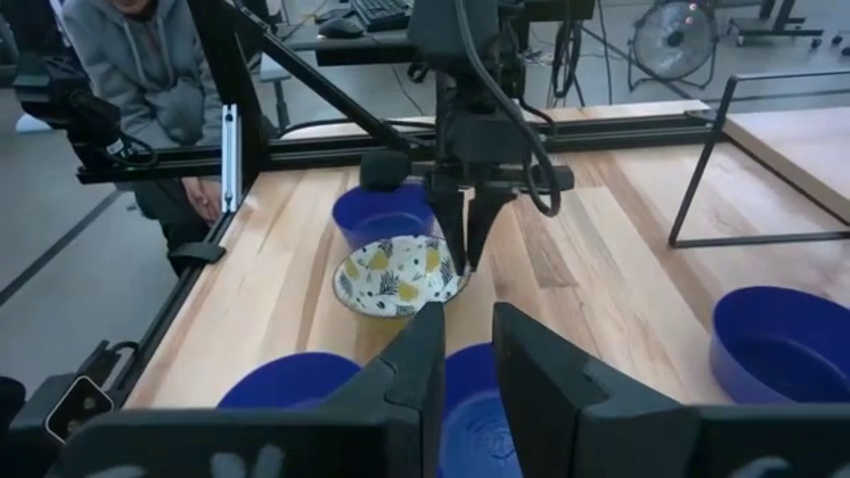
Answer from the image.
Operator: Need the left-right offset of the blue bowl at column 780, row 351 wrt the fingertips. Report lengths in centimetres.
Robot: I'd say 27.4 centimetres right.
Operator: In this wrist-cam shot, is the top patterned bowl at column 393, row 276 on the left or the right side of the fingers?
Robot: Hmm, left.
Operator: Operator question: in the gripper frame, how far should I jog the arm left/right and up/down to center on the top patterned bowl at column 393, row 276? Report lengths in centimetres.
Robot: You'd move 4.2 centimetres left and 11.8 centimetres down.
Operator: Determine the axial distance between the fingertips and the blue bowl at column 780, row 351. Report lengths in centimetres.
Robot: The blue bowl at column 780, row 351 is 19.7 centimetres ahead.
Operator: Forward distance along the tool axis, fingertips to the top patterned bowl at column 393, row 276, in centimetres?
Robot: Something like 27.3 centimetres.
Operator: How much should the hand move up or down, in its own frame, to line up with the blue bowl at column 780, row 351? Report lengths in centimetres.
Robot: Move the gripper 14.9 centimetres down.
